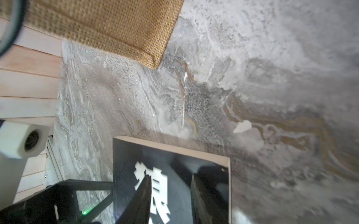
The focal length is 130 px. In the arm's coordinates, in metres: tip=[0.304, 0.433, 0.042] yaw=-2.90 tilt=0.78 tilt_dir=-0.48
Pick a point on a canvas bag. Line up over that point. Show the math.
Canvas bag: pixel (116, 29)
Going straight down, the gripper lands at: (180, 177)
Gap right in the picture ≈ -0.040 m
Gap up in the picture ≈ 0.113 m
Picture right, in the arm's axes = (cos(yaw), sin(yaw)) = (cos(-2.90), sin(-2.90)) = (-0.971, -0.239)
Picture up, in the arm's axes = (-sin(yaw), cos(yaw)) = (0.239, -0.971)
Move = gap right · picture right + gap up · picture up = -0.040 · (-0.971, -0.239) + 0.113 · (0.239, -0.971) = (0.066, -0.100) m
Goal = tip + move = (0.304, 0.433) + (0.066, -0.100) = (0.370, 0.333) m
Length of the move = √(0.066² + (-0.100)²) = 0.120 m
Lined up to begin with (within 0.02 m)? 0.120 ≥ 0.02, so no
